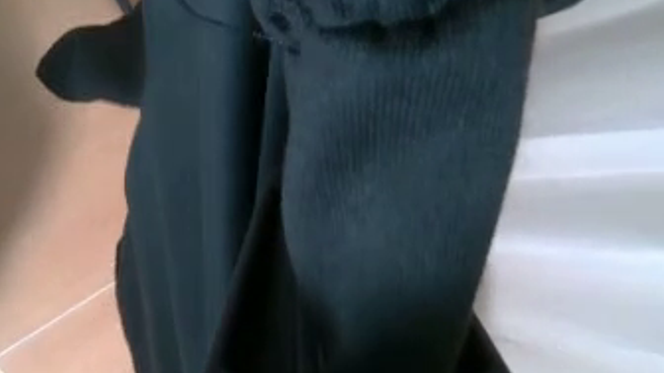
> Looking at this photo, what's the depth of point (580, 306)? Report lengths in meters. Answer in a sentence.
Point (580, 306) lies at roughly 1.093 meters from the camera.
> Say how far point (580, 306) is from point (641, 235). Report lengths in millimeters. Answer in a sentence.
Going straight from point (580, 306) to point (641, 235) covers 267 millimeters.
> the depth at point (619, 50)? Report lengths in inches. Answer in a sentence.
Point (619, 50) has a depth from the camera of 30.7 inches.
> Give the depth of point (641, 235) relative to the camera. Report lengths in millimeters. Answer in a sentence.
In camera coordinates, point (641, 235) has a depth of 864 millimeters.
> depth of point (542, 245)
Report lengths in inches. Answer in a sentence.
Point (542, 245) has a depth from the camera of 42.6 inches.
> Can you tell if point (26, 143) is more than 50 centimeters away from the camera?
Yep.
